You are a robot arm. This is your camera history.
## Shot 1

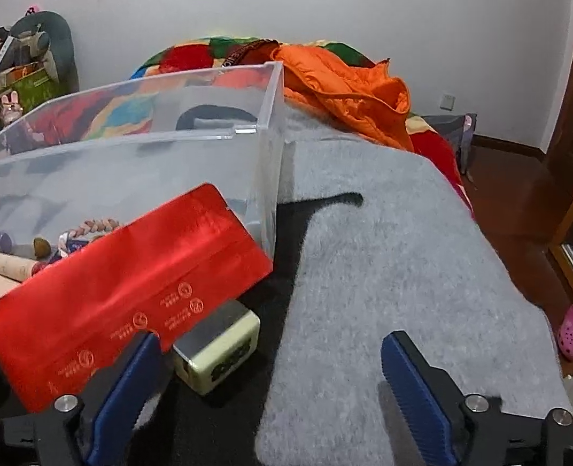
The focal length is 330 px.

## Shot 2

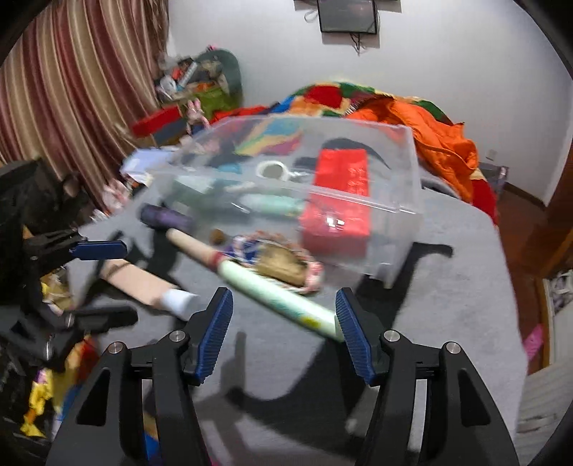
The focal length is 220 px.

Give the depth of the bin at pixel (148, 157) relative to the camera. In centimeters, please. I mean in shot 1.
14.6 cm
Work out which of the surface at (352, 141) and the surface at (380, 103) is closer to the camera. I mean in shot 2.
the surface at (352, 141)
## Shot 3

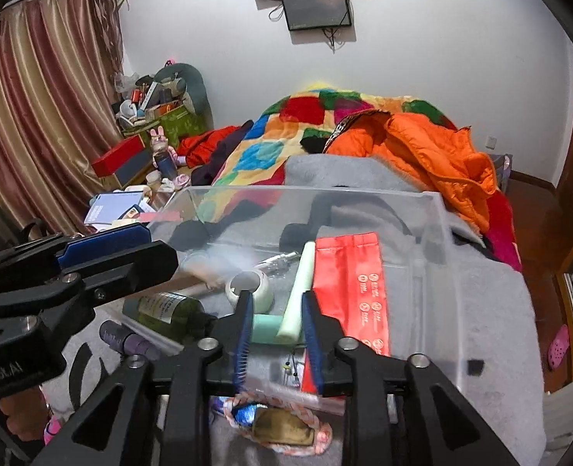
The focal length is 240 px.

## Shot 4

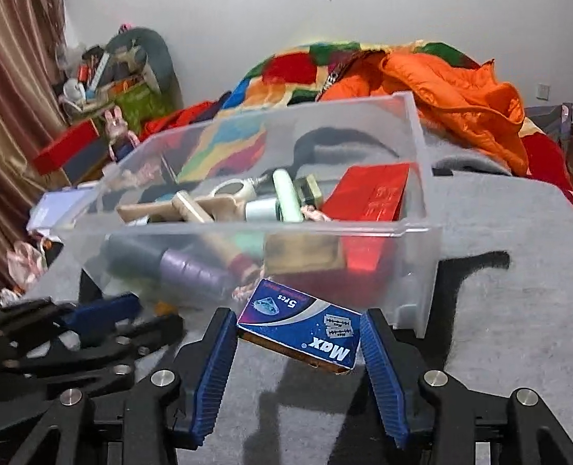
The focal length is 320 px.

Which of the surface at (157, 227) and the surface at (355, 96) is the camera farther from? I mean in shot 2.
the surface at (355, 96)
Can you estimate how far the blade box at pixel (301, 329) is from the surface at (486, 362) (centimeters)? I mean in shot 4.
9.7 cm
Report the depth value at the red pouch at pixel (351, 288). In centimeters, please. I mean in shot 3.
16.2 cm
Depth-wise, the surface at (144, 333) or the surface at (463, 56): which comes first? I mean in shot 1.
the surface at (144, 333)
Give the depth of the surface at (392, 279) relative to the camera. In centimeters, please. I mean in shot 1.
17.0 cm
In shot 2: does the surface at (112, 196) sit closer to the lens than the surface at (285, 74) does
yep
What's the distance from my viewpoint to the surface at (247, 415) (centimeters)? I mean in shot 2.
9.9 cm
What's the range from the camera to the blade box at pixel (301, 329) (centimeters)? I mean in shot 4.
12.0 cm
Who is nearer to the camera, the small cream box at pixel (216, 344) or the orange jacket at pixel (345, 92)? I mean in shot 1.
the small cream box
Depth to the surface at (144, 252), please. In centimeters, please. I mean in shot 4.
17.1 cm
